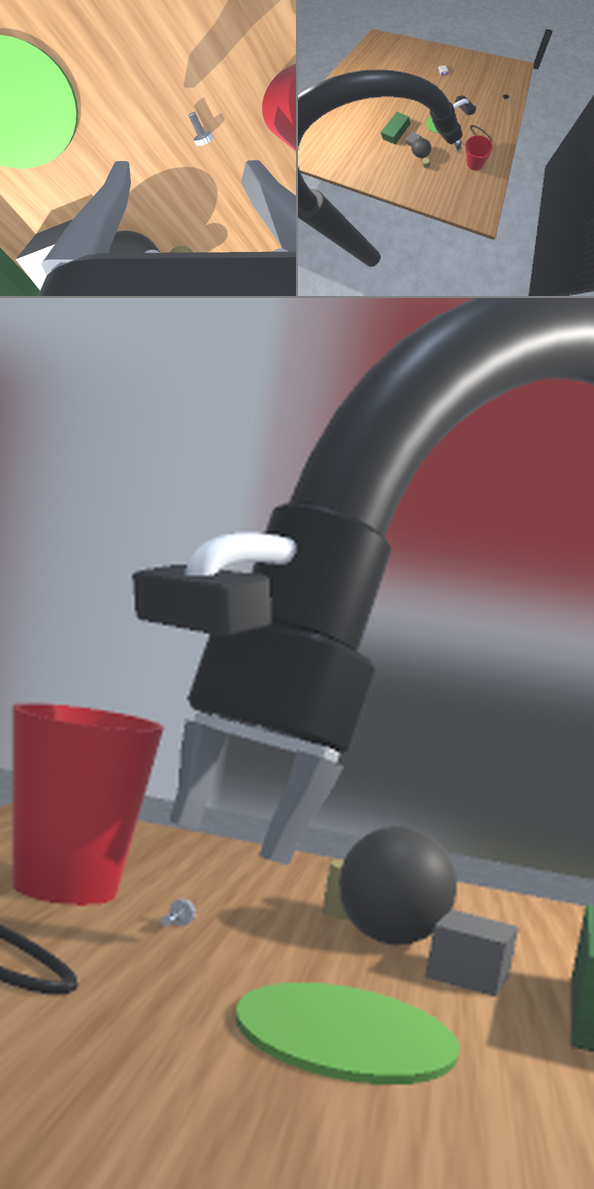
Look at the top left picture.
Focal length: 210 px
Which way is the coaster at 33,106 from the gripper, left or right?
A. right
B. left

B.

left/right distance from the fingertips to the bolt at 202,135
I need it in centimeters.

right: 1.6 cm

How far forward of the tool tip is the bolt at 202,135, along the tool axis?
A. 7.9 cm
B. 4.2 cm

B.

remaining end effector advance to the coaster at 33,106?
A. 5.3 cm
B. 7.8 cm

A.

